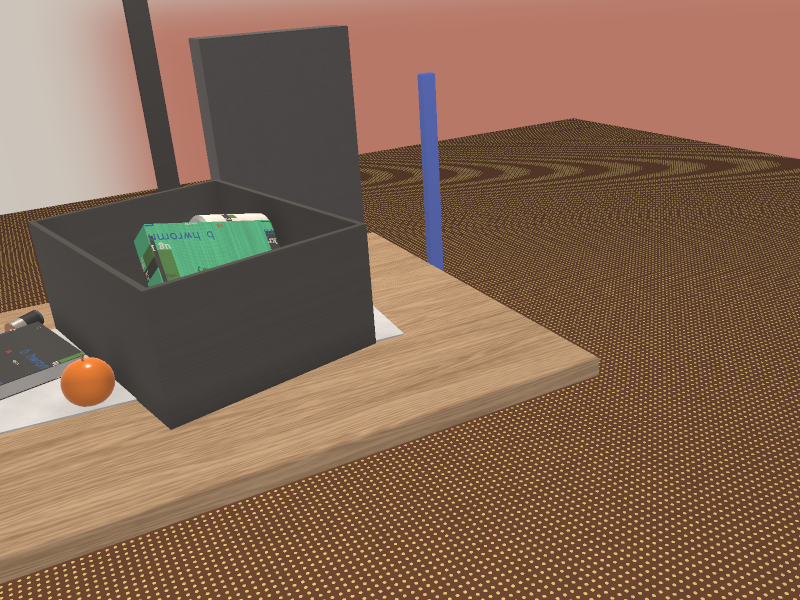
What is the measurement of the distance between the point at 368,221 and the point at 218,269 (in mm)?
3524

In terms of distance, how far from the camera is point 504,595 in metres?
1.670

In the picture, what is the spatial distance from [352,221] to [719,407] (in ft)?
5.701

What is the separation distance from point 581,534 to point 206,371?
1261 millimetres

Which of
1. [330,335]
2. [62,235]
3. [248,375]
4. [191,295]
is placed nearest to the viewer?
[191,295]

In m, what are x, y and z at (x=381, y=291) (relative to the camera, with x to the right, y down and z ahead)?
(-0.029, -0.014, 1.211)

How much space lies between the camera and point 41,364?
99.1cm

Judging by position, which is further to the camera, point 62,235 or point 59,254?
point 62,235

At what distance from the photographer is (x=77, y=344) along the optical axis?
3.533 feet

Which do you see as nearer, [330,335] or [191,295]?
[191,295]

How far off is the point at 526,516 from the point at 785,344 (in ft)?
4.382

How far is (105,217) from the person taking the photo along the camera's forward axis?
1147 millimetres

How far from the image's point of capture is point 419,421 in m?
0.857

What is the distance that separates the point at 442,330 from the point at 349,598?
899mm

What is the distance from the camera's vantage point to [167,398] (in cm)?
85.1

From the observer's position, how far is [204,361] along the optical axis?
34.23 inches

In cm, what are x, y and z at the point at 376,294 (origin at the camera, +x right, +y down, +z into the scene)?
(-3.7, -0.9, 120.0)

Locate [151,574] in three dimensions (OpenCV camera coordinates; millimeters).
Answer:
(-588, 649, 1800)

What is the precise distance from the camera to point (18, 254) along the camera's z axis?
164.85 inches

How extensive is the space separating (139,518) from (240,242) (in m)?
0.392

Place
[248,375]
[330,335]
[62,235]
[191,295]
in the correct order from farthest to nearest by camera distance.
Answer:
[62,235] → [330,335] → [248,375] → [191,295]

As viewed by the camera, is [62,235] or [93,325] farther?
[62,235]

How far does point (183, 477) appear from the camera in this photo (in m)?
0.777
